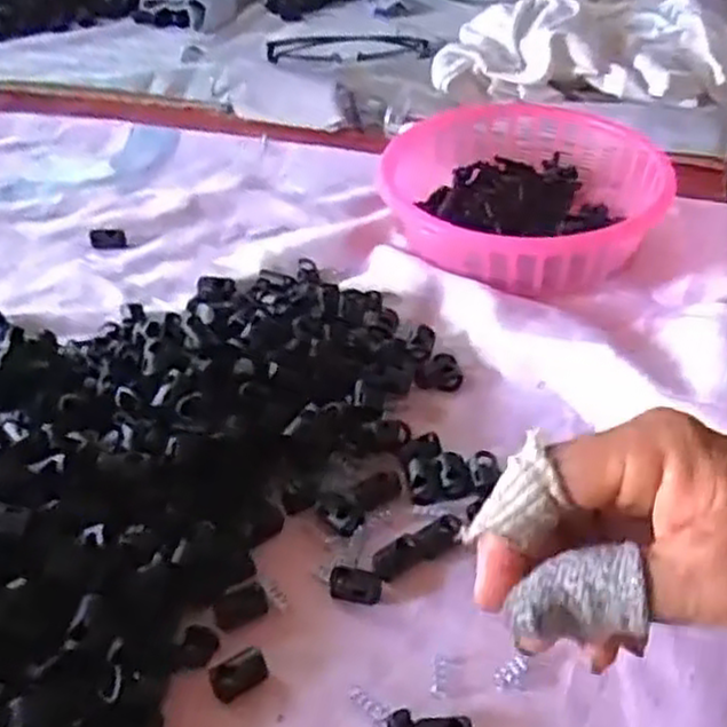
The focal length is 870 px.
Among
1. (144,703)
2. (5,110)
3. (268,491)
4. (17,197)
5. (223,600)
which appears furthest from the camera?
(5,110)

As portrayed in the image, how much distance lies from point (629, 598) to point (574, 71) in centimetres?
55.5

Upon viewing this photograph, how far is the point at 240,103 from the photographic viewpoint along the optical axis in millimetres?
684

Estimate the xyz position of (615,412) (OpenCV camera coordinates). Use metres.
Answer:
(0.118, 0.023, 0.393)

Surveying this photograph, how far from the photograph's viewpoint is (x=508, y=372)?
0.43 metres

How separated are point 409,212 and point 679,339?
16.5cm

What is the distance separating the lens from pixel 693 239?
51.9 centimetres

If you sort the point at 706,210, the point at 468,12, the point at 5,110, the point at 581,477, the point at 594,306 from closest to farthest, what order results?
the point at 581,477 → the point at 594,306 → the point at 706,210 → the point at 5,110 → the point at 468,12

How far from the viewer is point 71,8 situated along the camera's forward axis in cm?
86.9

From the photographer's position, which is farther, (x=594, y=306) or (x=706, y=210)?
(x=706, y=210)

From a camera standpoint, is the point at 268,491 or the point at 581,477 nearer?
the point at 581,477

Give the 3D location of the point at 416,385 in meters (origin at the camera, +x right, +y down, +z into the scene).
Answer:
(0.027, 0.011, 0.433)

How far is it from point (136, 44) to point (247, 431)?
22.73 inches

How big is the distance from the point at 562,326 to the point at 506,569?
0.20 m

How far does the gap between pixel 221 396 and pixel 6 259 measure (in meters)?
0.23

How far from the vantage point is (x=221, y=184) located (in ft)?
1.98

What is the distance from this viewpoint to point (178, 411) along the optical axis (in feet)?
1.23

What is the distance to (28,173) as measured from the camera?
0.64 meters

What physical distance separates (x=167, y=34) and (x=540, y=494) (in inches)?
28.17

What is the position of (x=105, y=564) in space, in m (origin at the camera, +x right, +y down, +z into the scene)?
(-0.090, 0.072, 0.318)

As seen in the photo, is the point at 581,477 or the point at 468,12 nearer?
the point at 581,477

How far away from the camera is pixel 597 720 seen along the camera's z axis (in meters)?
0.29

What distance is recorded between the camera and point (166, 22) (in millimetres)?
847
